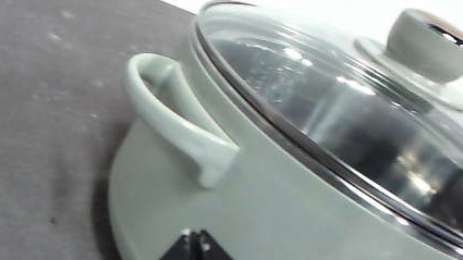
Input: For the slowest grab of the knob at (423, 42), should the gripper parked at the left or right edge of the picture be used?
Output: left
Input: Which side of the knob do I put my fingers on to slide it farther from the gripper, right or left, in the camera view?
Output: left
